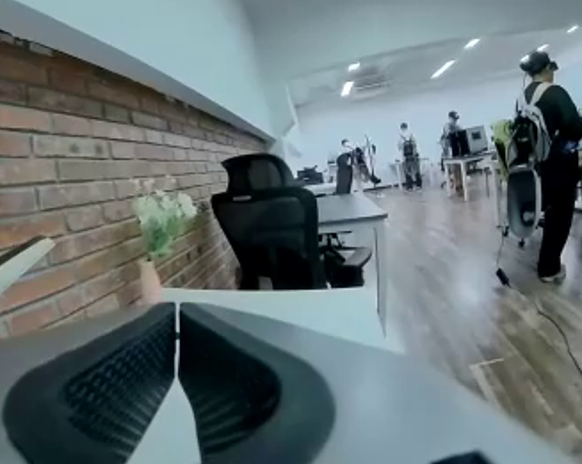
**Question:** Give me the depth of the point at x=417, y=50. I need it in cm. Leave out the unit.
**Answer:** 250.0

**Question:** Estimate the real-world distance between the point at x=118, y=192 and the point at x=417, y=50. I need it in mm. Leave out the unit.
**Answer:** 3148

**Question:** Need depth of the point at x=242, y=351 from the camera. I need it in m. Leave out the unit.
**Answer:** 0.088

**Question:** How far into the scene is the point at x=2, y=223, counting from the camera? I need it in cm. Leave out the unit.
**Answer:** 29.2

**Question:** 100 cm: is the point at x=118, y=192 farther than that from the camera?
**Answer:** no

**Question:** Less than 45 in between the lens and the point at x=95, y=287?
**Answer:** yes

